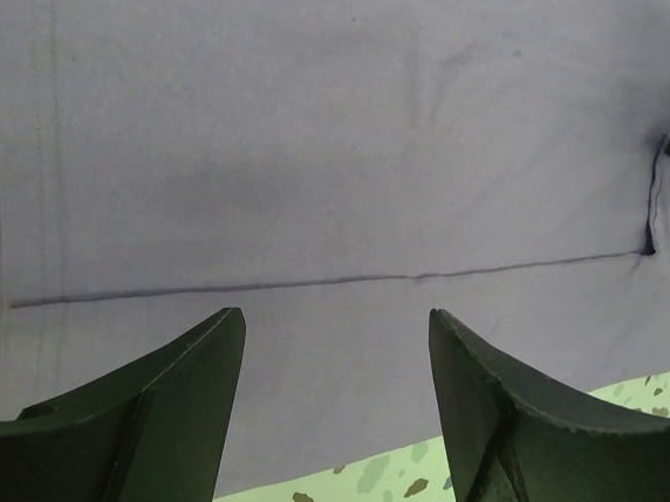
Centering the tool tip on the fabric near <333, 146> calls for a sideways translation of 0.5 cm to the left.
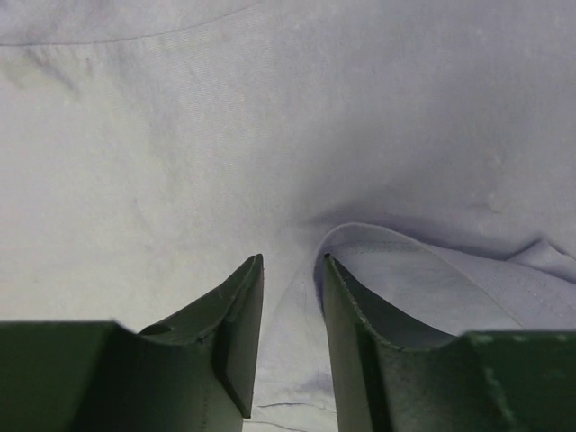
Centering the tool tip on the cloth near <189, 137> calls for a sideways translation of 4.7 cm to the left.
